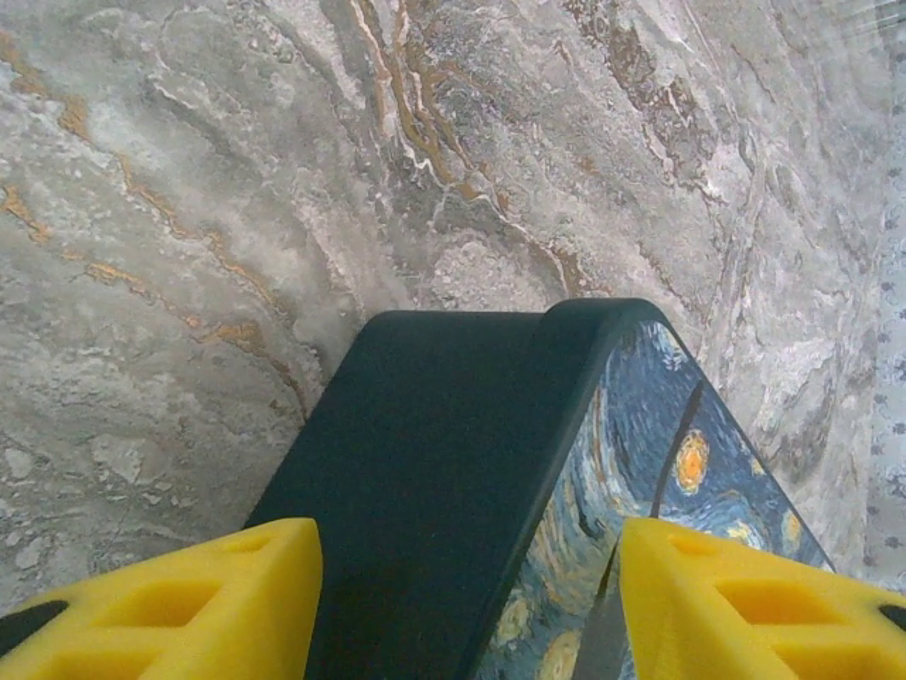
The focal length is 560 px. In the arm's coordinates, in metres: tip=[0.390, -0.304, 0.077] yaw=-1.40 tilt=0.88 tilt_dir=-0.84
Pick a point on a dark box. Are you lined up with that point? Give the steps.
Dark box: at (439, 468)
Spot straight below the gripper: (461, 546)
Gap right in the picture ~ -0.003 m
Gap up in the picture ~ 0.013 m
Picture right, in the arm's axes = (cos(yaw), sin(yaw)) = (cos(-1.40), sin(-1.40)) = (0.170, -0.985)
Picture up, in the arm's axes = (-sin(yaw), cos(yaw)) = (0.985, 0.170)
Move = gap right * picture right + gap up * picture up = -0.003 * (0.170, -0.985) + 0.013 * (0.985, 0.170) = (0.012, 0.005) m
Target = tip + move = (0.390, -0.304) + (0.012, 0.005) = (0.402, -0.299) m
Distance to move = sqrt(0.012**2 + 0.005**2) = 0.013 m
Lined up (within 0.02 m)? 0.013 < 0.02, so yes
